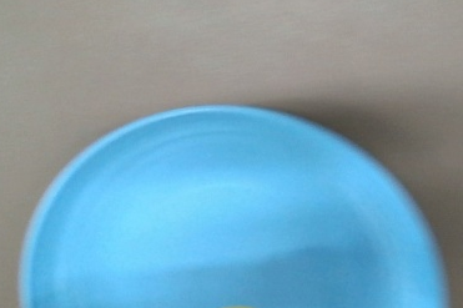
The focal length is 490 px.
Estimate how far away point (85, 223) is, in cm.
23.2
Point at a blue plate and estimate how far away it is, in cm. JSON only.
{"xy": [195, 212], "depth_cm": 23.2}
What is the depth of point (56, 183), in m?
0.218
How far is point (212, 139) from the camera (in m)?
0.217
